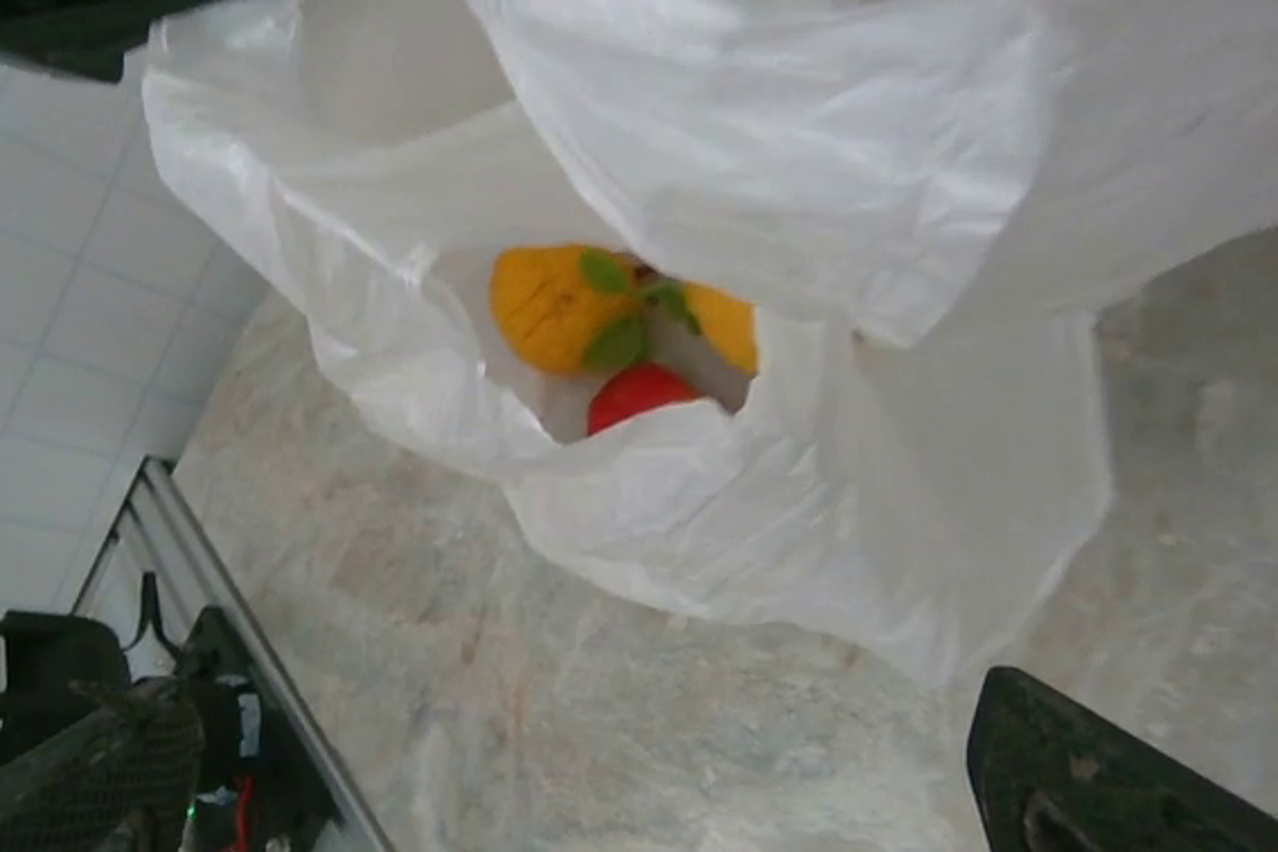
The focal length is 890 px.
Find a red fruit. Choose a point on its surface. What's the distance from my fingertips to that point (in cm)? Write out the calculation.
Where the fingertips would meet: pixel (584, 720), depth ≈ 9.5 cm
Red fruit: pixel (643, 386), depth ≈ 37.4 cm
Forward = object depth - fingertip depth = 37.4 - 9.5 = 27.9 cm
Right of the fingertips ≈ 3.1 cm
Down from the fingertips ≈ -4.0 cm
Straight-line distance = sqrt(forward^2 + right^2 + down^2) = sqrt(27.9^2 + 3.1^2 + (-4.0)^2) = 28.4 cm
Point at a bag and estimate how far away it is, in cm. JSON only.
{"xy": [760, 508], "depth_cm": 15.6}
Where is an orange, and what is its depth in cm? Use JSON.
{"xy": [548, 312], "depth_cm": 37.9}
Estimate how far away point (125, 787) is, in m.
0.08
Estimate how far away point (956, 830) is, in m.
0.26
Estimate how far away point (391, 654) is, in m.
0.46
